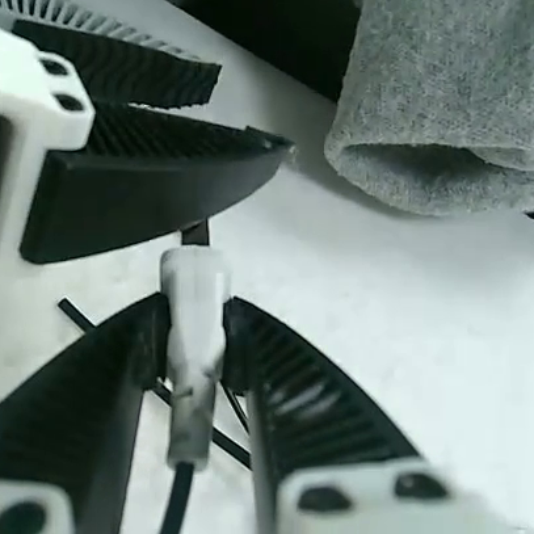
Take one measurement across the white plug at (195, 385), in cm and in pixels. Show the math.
Physical span ≈ 4.4 cm
Edges: (195, 246), (195, 465)
Apparent span = 465 - 246 = 219 px
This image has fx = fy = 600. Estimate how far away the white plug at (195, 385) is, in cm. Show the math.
Depth = focal length · physical span / apparent span = 600 · 4.4 / 219 = 12.1 cm
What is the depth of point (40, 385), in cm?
9.9
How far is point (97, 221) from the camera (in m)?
0.11
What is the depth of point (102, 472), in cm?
8.6
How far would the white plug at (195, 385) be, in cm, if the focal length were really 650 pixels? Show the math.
Depth = focal length · physical span / apparent span = 650 · 4.4 / 219 = 13.1 cm
